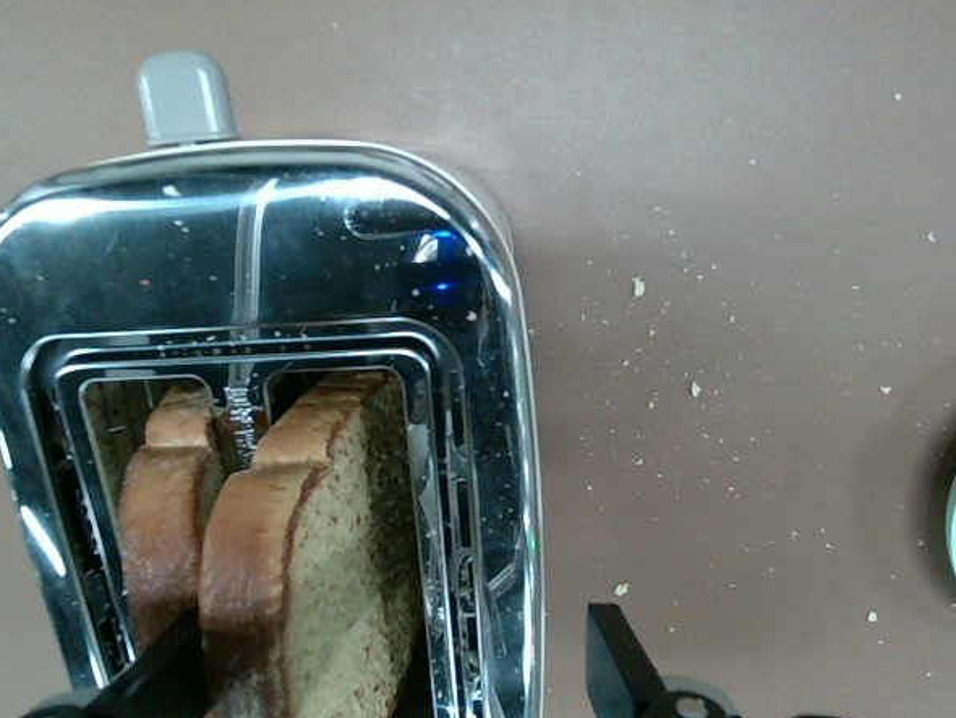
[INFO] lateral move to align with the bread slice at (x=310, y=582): Left 0.02 m
